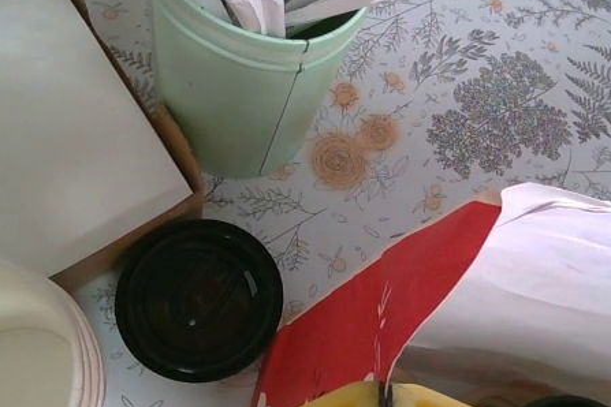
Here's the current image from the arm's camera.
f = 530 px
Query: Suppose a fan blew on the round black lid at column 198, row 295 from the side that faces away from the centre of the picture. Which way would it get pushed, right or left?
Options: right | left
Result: right
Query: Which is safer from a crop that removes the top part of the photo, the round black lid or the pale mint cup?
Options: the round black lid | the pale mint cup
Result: the round black lid
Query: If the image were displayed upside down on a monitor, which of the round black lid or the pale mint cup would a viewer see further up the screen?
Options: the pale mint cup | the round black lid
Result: the round black lid
